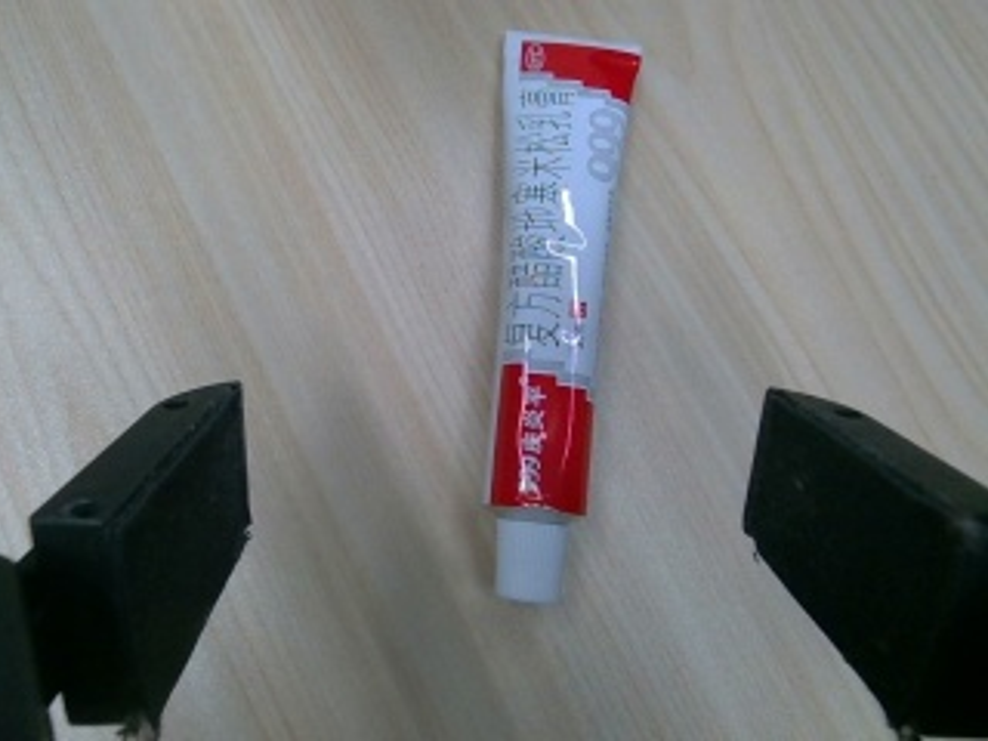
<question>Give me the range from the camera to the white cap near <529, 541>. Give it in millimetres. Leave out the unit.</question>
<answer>135</answer>
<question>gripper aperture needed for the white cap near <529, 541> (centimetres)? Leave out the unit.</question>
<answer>1.3</answer>
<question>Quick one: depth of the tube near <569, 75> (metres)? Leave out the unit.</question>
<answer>0.159</answer>
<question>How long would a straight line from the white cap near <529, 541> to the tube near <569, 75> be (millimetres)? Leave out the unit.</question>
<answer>108</answer>
